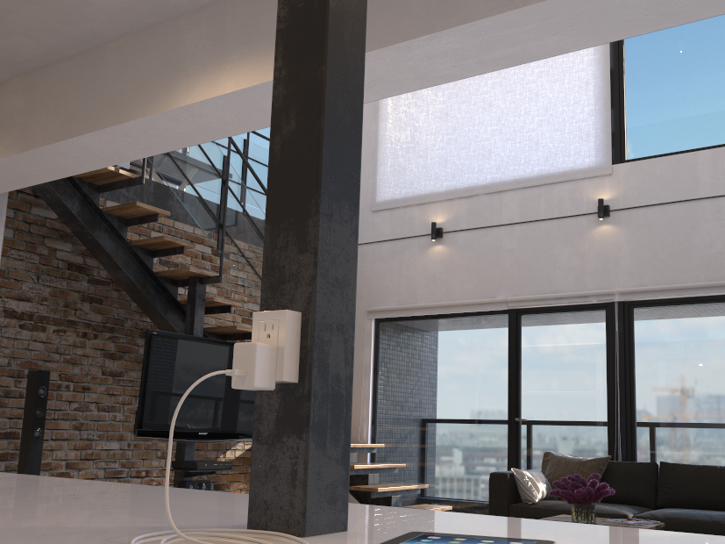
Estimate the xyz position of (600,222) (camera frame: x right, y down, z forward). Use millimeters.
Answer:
(2144, -448, 6956)

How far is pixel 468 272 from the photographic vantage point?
7.64 meters

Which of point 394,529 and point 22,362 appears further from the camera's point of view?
point 22,362

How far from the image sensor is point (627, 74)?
282 inches

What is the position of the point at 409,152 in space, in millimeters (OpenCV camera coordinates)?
(506, -1272, 8318)

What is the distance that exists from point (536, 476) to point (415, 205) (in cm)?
333

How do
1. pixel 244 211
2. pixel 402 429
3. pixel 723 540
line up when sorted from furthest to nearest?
pixel 402 429 → pixel 244 211 → pixel 723 540

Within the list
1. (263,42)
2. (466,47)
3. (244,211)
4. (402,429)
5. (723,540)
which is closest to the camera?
(723,540)

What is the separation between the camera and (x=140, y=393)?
537cm

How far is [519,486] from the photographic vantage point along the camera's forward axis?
5.74m

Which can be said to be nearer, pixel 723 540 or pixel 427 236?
pixel 723 540

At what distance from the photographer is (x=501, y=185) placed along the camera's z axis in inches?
299

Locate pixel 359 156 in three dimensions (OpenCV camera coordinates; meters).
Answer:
(0.00, -0.17, 1.18)

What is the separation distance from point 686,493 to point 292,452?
17.7 ft

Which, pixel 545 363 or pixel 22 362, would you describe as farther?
pixel 545 363

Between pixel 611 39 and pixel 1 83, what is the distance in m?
3.29

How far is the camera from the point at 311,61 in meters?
1.14

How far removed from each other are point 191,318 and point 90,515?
494 cm

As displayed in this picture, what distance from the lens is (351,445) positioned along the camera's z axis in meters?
7.37

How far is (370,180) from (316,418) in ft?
25.0

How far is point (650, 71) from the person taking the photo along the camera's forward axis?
7026 millimetres

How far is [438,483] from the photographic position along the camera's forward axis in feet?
24.5

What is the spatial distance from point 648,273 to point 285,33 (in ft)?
19.8
